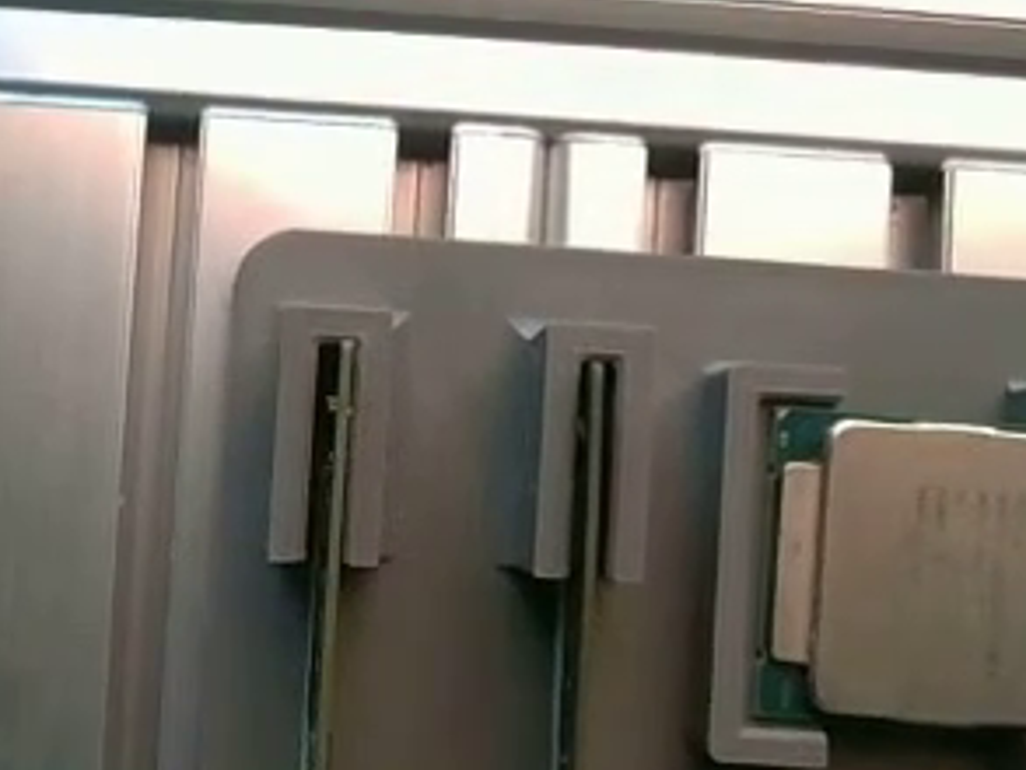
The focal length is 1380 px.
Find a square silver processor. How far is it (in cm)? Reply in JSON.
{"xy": [950, 526], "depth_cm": 19.8}
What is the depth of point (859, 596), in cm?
19.7
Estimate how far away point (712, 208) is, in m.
0.221
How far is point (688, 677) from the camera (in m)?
0.209
